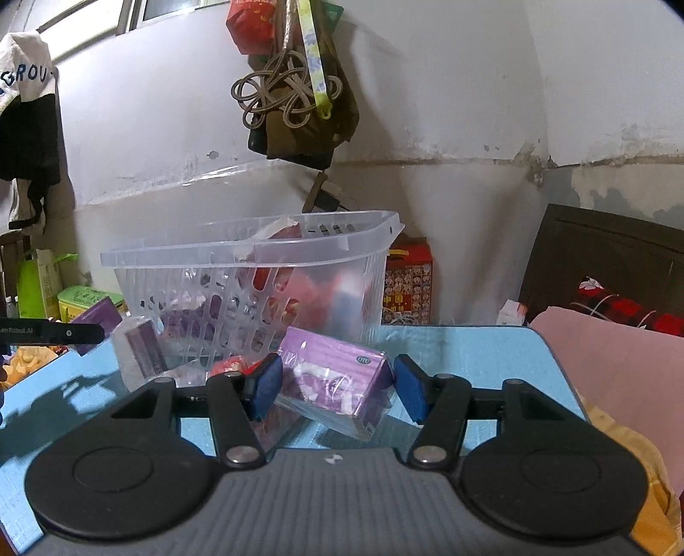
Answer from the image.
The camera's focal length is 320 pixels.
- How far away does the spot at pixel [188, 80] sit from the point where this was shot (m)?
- Approximately 0.821 meters
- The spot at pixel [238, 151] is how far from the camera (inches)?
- Approximately 35.7 inches
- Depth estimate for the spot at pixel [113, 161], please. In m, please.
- Approximately 0.865 meters
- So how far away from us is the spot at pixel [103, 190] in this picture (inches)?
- Approximately 34.9 inches
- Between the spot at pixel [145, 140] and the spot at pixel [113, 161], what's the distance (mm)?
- Approximately 151 millimeters
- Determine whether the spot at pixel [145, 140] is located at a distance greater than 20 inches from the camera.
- Yes
